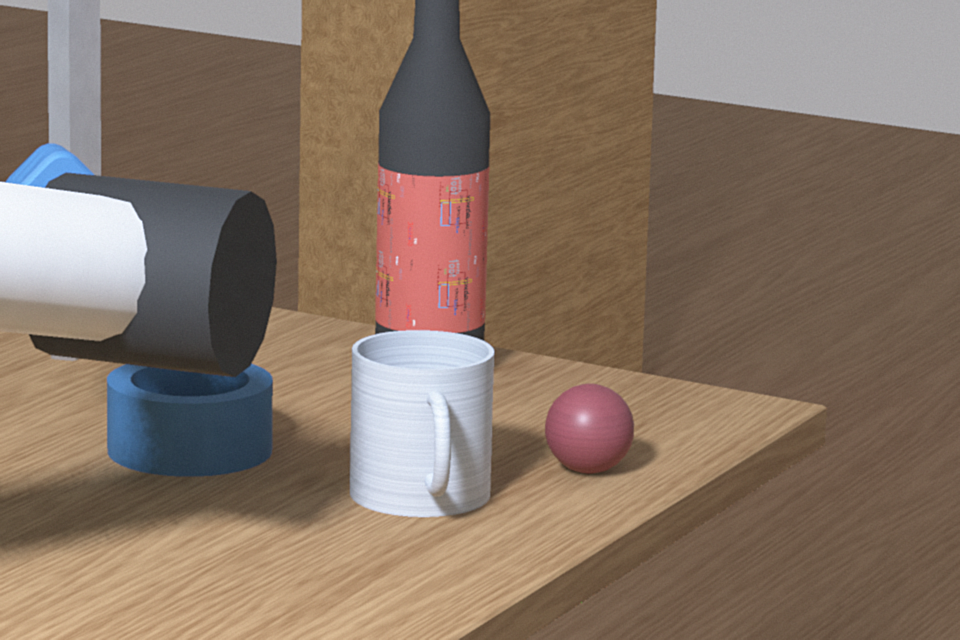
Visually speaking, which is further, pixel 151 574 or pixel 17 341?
pixel 17 341

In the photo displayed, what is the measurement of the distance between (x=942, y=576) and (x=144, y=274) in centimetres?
246.2

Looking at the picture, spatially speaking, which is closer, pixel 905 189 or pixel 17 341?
pixel 17 341

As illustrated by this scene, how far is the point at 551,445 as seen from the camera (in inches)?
82.46

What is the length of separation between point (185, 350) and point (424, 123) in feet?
1.456

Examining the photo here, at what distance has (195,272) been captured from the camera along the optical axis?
1.803 m

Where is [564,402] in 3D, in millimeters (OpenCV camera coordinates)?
(53, 52, 2088)

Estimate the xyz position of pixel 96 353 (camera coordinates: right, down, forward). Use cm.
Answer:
(-21.4, 1.9, 185.1)

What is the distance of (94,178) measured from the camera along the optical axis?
6.120ft

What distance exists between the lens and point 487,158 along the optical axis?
2.257m

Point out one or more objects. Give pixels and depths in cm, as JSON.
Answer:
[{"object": "ball", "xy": [589, 428], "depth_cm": 207.6}]

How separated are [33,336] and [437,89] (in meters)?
0.463

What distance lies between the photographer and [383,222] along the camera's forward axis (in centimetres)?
226.0

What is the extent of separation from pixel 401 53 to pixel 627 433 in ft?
6.841

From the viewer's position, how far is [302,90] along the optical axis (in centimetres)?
420.9

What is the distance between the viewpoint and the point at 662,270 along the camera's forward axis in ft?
18.134

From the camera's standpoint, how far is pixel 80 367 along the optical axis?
2.303 meters

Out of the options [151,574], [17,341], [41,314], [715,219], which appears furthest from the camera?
[715,219]
